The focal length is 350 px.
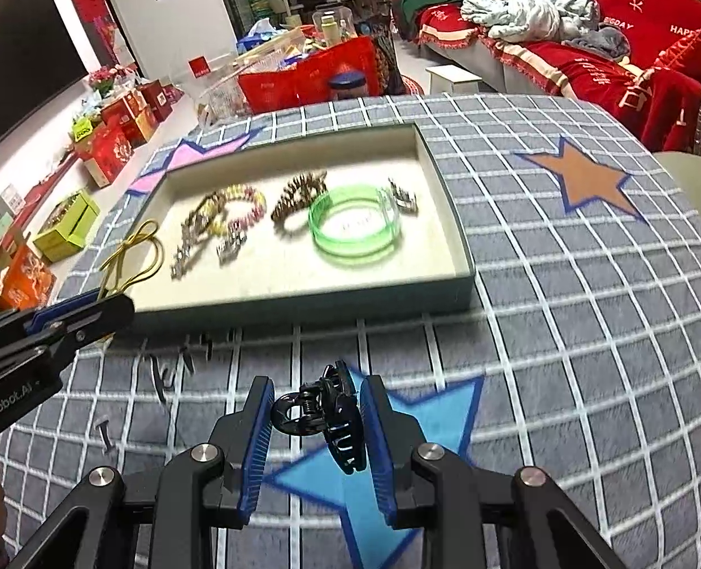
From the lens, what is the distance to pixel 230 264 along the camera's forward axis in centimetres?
27.7

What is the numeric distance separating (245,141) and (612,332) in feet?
1.560

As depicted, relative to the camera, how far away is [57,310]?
140 mm

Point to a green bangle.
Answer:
[356,227]

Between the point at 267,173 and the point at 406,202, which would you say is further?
the point at 267,173

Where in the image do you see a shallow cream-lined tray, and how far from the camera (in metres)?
(453, 230), 0.241 metres

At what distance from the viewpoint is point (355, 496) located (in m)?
0.158

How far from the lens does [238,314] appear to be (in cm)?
21.8

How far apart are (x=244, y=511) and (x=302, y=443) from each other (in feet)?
0.421

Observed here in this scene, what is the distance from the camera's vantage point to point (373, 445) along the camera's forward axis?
0.286ft

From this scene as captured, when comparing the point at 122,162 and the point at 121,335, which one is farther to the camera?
the point at 122,162

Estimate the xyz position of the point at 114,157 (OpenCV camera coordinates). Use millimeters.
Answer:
(-1538, -877, 1816)

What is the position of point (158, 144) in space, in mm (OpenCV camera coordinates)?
(-1319, -1013, 2033)

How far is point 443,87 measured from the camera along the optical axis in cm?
152.2

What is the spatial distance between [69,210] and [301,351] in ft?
6.063

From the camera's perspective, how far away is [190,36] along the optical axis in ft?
10.851

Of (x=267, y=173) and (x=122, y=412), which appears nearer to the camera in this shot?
(x=122, y=412)

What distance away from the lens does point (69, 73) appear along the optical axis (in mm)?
1635

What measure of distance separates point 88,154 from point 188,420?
2.247 metres

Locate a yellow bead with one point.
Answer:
(132, 258)
